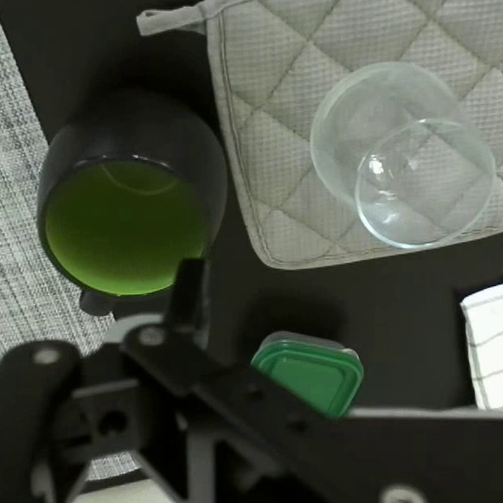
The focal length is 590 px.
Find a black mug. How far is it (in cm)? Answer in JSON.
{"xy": [130, 193], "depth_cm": 31.8}
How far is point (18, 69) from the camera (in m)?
0.36
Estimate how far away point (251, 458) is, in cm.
8.5
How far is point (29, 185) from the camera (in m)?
0.40
